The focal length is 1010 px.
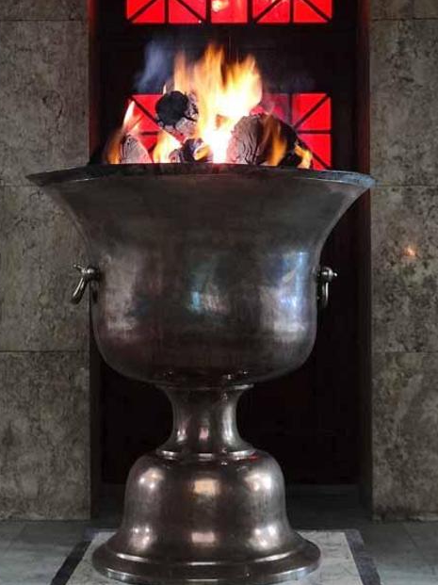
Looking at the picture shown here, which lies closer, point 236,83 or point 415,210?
point 236,83

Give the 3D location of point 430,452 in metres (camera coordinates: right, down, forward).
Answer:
(0.98, 0.74, 4.69)

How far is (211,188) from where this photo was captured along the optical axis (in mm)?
2437

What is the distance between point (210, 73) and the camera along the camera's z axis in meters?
3.05

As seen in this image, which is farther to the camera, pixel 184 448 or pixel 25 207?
pixel 25 207

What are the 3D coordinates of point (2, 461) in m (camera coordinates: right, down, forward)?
(-1.01, 0.79, 4.73)

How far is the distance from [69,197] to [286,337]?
671mm

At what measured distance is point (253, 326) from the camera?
8.45 ft

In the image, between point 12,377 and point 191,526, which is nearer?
point 191,526

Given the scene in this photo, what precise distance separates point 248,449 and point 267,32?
302 centimetres

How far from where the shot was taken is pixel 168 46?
5.25 meters

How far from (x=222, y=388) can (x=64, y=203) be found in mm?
649

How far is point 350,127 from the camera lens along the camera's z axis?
526 cm

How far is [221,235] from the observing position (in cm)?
252

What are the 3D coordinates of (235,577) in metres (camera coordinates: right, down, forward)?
(0.04, 0.72, 2.55)

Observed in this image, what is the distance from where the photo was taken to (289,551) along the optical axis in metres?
2.71

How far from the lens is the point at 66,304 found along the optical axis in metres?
4.76

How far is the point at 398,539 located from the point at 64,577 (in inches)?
82.2

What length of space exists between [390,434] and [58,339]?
1.61 meters

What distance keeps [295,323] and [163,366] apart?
0.37 m

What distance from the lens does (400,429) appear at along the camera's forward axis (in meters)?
4.70
